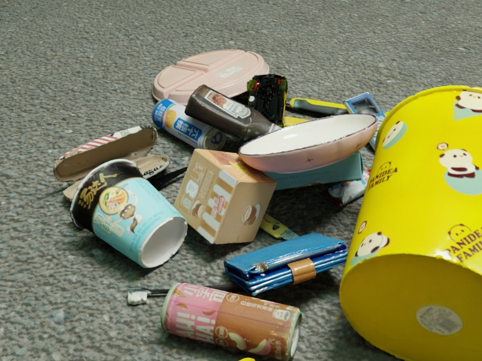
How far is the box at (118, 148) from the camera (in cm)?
85.3
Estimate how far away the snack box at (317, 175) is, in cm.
86.9
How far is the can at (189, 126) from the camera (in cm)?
96.1
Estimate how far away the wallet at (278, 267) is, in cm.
70.2
